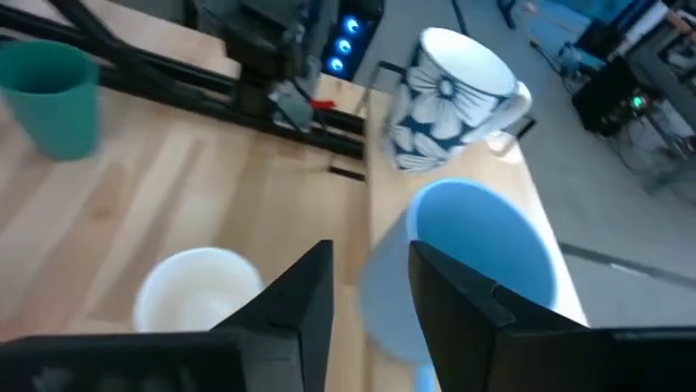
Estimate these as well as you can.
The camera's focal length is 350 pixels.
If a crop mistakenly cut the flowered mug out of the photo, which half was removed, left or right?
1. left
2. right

2.

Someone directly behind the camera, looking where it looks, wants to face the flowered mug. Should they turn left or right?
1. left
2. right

2.

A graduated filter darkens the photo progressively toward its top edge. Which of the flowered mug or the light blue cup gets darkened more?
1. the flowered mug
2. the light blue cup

1.

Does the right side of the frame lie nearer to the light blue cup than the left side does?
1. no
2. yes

2.

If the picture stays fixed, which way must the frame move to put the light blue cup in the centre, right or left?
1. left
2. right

2.

